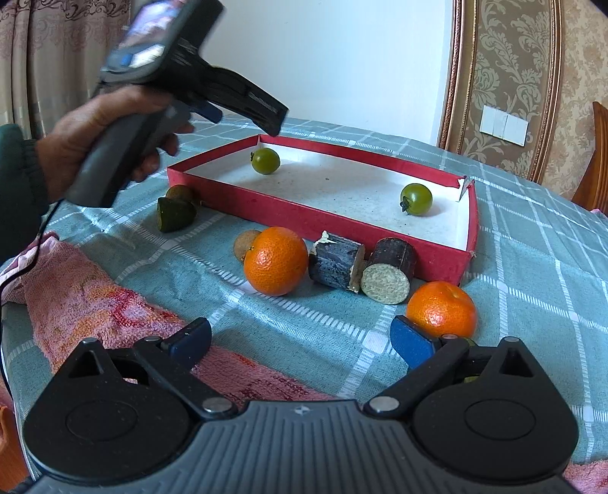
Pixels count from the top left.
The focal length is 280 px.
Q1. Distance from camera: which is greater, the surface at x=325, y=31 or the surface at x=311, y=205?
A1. That's the surface at x=325, y=31.

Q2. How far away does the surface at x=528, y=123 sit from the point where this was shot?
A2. 60.9cm, roughly.

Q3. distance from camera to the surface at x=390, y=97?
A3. Looks like 78.2cm.

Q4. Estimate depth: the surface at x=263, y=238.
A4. It's roughly 17.3cm from the lens.

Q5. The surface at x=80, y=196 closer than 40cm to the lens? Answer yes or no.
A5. Yes

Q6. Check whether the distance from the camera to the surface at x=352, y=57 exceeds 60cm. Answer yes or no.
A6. Yes

